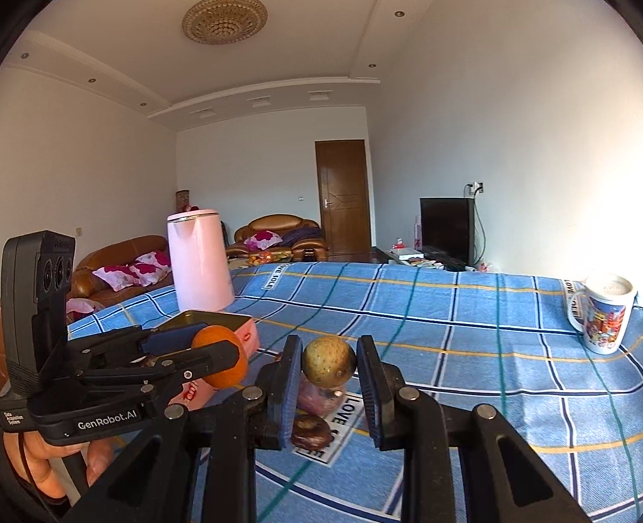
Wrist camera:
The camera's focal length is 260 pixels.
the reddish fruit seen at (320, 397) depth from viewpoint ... 21 centimeters
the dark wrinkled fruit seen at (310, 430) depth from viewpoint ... 18 centimeters
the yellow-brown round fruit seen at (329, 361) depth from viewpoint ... 11 centimeters
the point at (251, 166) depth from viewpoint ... 421 centimeters
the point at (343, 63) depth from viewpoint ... 271 centimeters
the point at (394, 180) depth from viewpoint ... 326 centimeters
